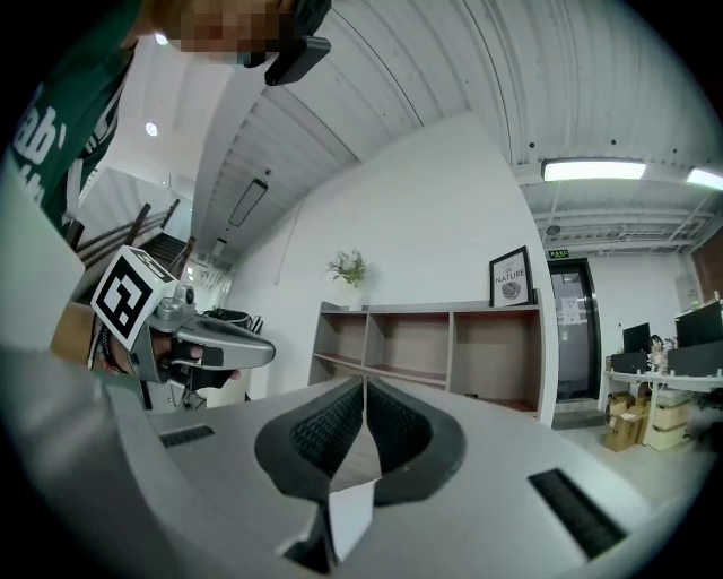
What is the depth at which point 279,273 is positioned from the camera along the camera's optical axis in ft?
5.008

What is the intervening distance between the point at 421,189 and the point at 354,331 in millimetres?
848

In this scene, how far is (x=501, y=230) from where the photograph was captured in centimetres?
53.2

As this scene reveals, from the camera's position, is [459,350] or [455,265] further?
[455,265]

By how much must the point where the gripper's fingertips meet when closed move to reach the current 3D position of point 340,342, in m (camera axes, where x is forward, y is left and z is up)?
(0.715, 0.119, -0.192)

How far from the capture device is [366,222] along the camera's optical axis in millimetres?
1012

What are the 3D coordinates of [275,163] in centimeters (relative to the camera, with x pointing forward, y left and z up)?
(142.5, 97.3, 139.1)

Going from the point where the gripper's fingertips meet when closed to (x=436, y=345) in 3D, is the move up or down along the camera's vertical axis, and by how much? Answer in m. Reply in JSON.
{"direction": "down", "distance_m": 0.135}

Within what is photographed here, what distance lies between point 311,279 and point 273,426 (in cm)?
117.5

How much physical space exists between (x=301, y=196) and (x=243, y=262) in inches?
74.33

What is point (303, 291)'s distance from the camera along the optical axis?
117.8 cm

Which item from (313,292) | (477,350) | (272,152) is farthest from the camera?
(272,152)

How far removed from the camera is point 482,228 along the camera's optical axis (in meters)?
0.579

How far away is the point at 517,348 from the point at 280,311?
1.465 m

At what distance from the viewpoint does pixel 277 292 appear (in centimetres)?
143.2

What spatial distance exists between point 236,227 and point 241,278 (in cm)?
85.2

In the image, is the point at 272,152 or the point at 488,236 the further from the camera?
the point at 272,152

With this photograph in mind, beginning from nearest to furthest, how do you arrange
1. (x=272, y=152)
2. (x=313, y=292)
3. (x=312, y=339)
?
(x=312, y=339) → (x=313, y=292) → (x=272, y=152)

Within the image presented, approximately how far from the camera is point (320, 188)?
1.692 m

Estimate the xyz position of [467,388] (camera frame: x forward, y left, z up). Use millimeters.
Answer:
(459, -329, -310)

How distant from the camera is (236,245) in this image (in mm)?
2700

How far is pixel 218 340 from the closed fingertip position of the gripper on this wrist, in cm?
12.0

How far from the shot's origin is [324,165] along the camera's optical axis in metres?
1.481

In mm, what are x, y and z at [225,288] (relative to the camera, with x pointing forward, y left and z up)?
(3017, 3008, 87)

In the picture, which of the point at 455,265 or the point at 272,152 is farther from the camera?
the point at 272,152

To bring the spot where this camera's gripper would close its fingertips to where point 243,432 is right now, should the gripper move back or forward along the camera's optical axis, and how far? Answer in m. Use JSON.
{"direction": "back", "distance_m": 0.063}

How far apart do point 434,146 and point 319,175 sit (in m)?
1.224
